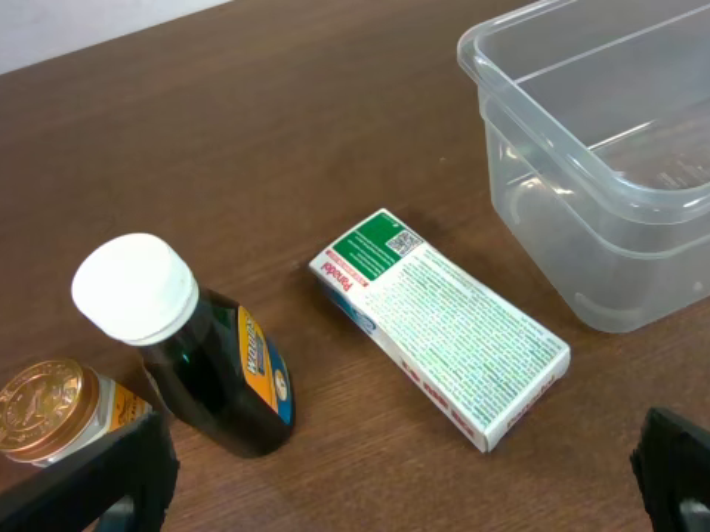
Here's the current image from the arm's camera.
Q: On which side of the white cap seen at (x=133, y=280), right or left as the camera sees it, should a brace go so it doesn't tip when the gripper pulls it sideways?
A: right
Q: If you cut the photo in half but wanted to keep the part of the box seen at (x=478, y=355), which half would you keep, left or right?
A: right
